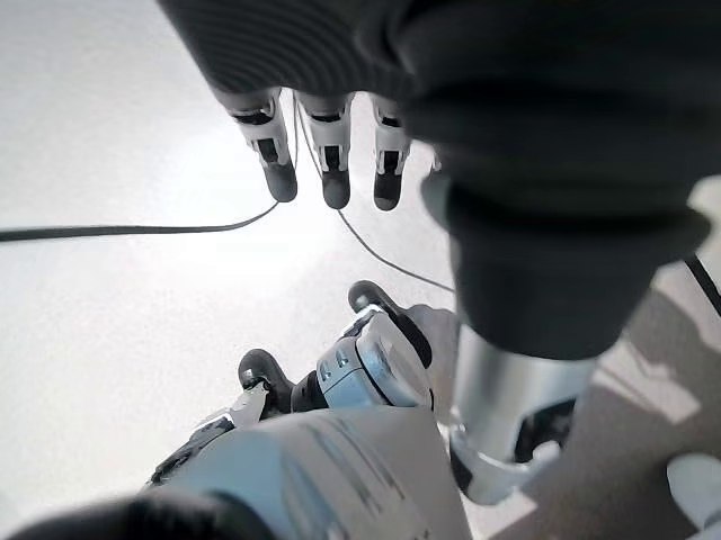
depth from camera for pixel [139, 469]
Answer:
around 67.6 cm
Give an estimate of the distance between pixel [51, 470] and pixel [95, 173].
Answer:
around 61.0 cm
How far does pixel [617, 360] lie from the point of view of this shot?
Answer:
around 56.4 cm
